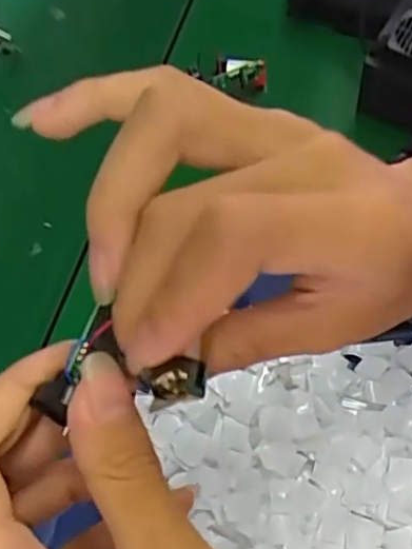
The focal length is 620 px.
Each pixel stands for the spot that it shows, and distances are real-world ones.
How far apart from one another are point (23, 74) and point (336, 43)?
9.55 inches

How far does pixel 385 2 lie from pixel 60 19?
0.826ft

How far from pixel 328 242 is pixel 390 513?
22.3cm

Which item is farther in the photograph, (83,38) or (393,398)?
(83,38)

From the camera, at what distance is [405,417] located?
13.48 inches

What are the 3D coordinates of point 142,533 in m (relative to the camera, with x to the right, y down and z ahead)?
(-0.016, 0.063, 0.148)

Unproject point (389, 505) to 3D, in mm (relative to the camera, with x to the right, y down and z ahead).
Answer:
(100, 126, 319)

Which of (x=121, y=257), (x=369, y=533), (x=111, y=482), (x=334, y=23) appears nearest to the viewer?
(x=111, y=482)

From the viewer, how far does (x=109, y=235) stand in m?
0.18

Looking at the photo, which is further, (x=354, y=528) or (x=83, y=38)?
(x=83, y=38)

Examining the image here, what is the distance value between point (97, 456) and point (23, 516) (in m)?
0.05

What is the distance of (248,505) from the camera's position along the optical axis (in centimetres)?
32.2

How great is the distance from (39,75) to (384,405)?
1.196 feet

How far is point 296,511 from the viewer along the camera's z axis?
320 mm

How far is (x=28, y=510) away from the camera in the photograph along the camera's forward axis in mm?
189

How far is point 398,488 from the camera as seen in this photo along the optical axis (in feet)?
1.06

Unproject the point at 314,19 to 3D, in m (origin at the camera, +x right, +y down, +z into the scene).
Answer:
(0.086, -0.194, 0.510)

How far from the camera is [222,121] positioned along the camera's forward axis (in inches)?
6.75

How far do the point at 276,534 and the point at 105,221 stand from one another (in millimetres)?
214

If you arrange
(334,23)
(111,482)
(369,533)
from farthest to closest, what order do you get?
(334,23) → (369,533) → (111,482)

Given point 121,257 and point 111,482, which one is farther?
point 121,257

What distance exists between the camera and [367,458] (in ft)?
1.08

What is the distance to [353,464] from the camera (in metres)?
0.33
